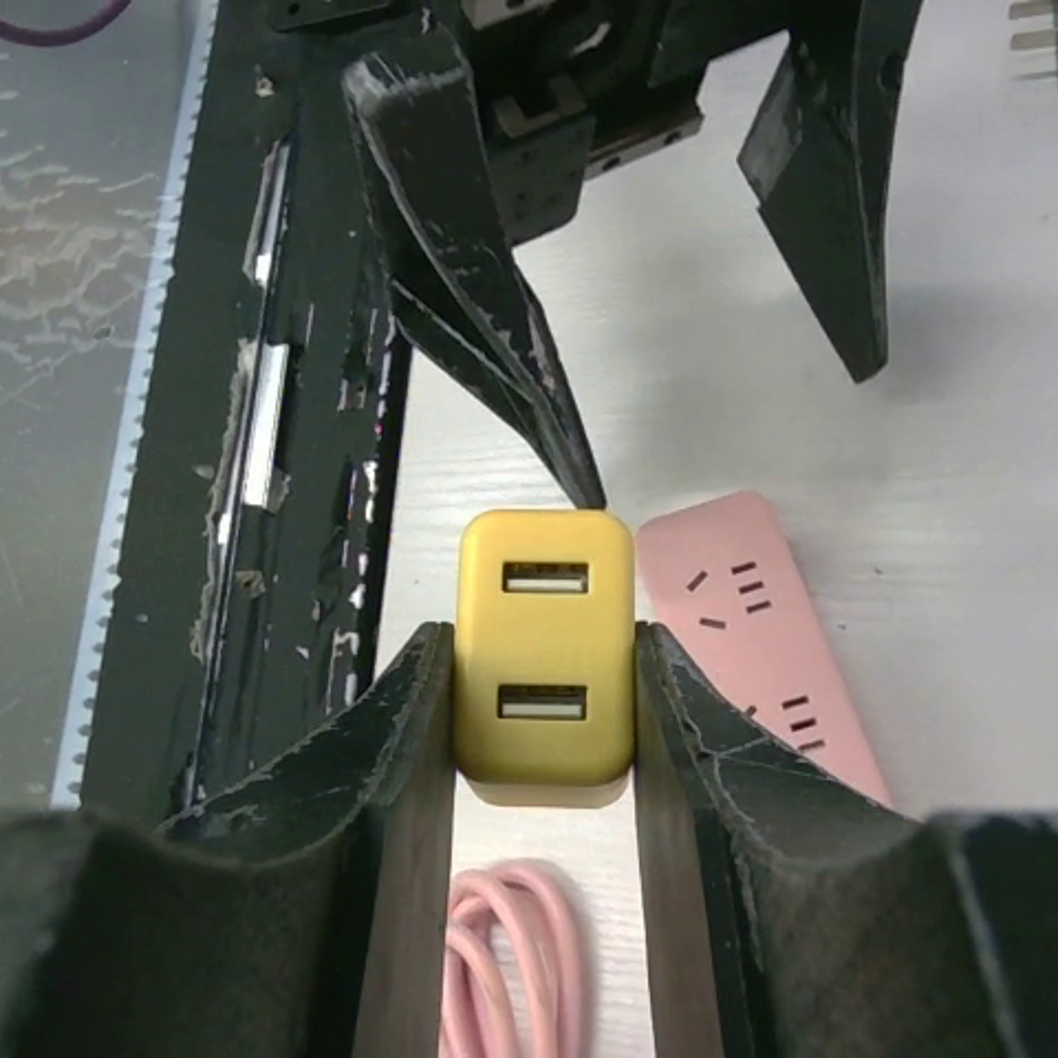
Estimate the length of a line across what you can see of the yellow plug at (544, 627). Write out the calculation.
True size ≈ 4.0 cm
Opposite edges: (544, 512), (544, 803)
Size in pixels = 803 - 512 = 291 px
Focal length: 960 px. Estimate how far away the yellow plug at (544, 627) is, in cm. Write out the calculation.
Distance = focal length * true size / size in pixels = 960 * 4.0 / 291 = 13.2 cm
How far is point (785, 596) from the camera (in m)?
0.277
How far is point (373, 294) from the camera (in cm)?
38.5
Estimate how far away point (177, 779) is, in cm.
35.0
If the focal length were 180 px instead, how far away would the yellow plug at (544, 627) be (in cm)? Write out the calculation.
Distance = focal length * true size / size in pixels = 180 * 4.0 / 291 = 2.5 cm
